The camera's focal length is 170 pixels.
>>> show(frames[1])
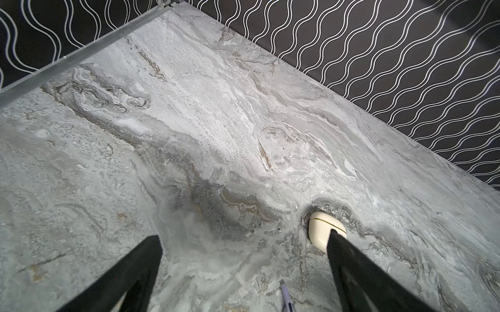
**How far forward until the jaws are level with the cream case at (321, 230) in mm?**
95

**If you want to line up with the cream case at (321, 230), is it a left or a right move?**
right

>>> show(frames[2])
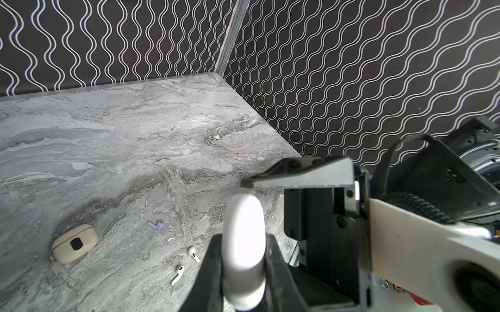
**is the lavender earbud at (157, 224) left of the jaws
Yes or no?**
yes

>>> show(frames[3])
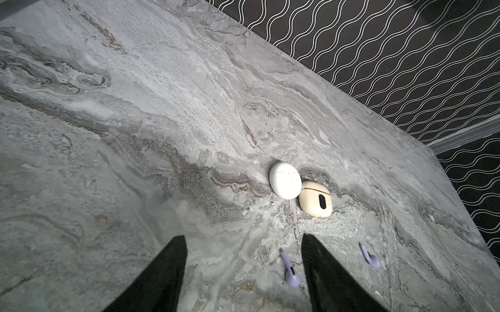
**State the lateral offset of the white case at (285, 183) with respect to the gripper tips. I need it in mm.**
56 right

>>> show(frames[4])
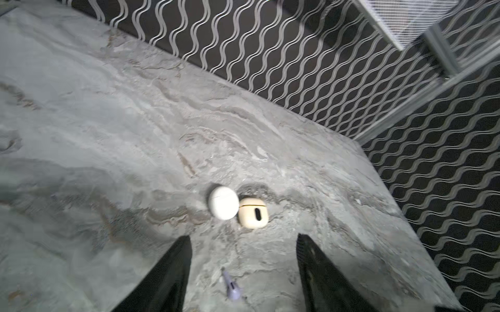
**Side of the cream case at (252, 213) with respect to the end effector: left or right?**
right

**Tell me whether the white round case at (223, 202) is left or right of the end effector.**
left

